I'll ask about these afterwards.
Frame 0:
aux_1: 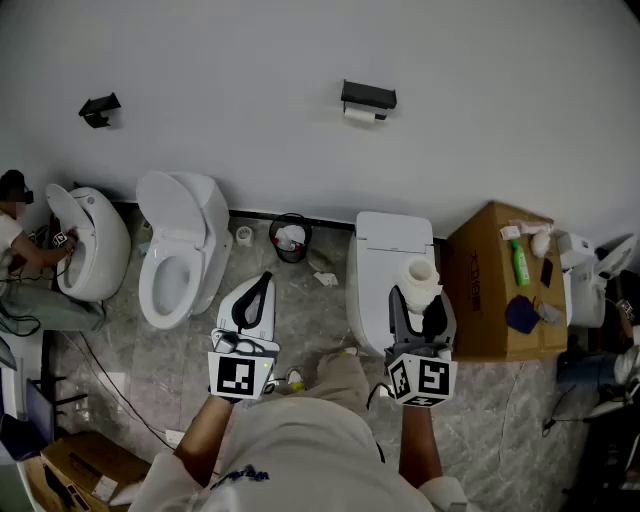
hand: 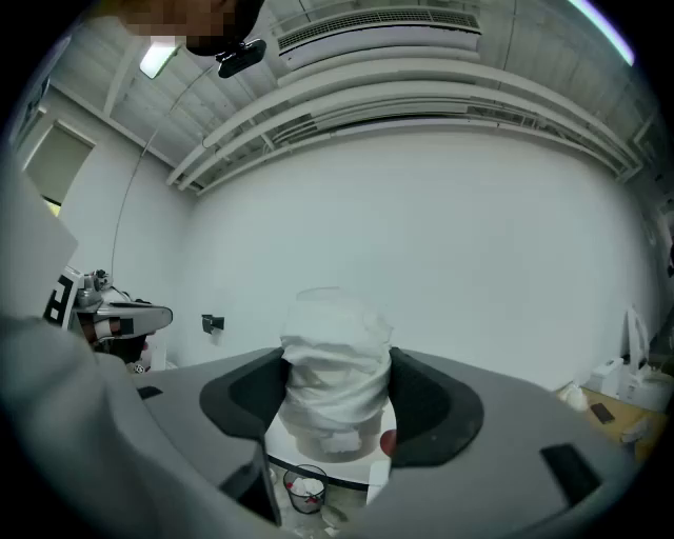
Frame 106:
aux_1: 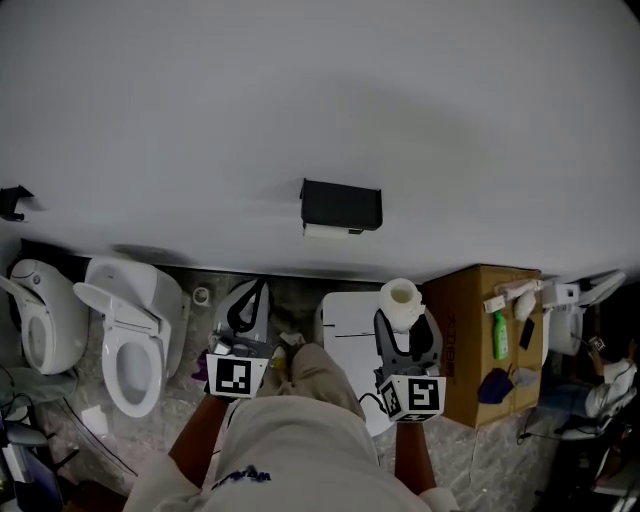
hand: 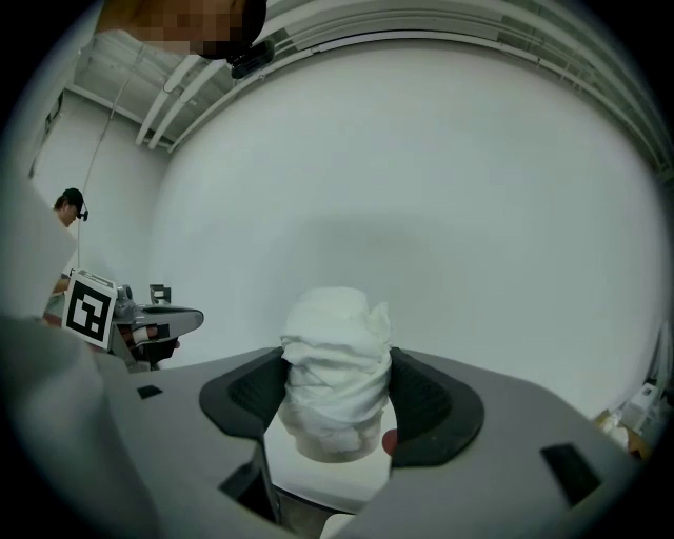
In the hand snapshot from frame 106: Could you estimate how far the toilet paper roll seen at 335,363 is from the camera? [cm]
8.6 centimeters

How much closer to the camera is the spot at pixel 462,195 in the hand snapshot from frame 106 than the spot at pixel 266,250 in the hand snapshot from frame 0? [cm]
72.0 centimeters

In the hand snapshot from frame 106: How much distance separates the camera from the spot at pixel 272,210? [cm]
44.9 centimeters

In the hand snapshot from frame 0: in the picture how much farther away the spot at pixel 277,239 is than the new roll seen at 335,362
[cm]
93.7 centimeters

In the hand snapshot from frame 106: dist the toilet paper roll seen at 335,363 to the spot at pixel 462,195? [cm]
42.7 centimeters

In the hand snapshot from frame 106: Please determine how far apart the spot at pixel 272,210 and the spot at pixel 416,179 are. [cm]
40.7 centimeters

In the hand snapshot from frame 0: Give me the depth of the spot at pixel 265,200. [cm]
115.8 centimeters

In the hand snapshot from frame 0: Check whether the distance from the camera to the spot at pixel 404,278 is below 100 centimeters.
yes

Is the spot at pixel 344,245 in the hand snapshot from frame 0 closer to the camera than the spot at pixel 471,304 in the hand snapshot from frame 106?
no

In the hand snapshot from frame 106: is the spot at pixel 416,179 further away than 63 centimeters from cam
no

